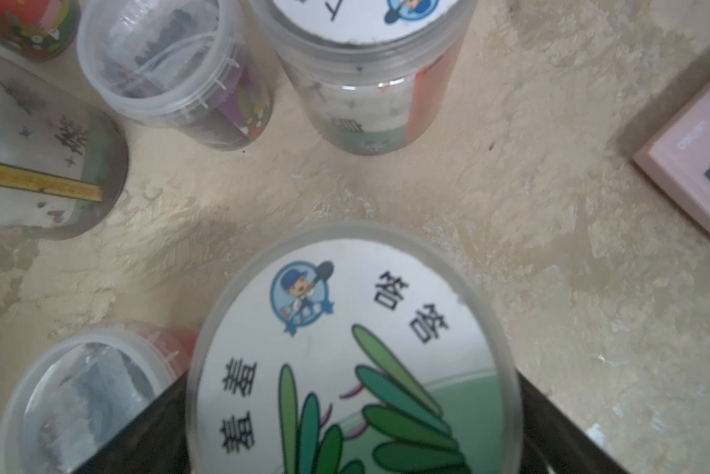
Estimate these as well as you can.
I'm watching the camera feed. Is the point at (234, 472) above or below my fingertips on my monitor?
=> below
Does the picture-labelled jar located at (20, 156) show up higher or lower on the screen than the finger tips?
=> higher
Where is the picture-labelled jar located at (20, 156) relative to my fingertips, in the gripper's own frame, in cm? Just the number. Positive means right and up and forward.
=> -14.9, 4.7, 7.1
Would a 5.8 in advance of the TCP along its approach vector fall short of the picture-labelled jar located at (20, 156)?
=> no
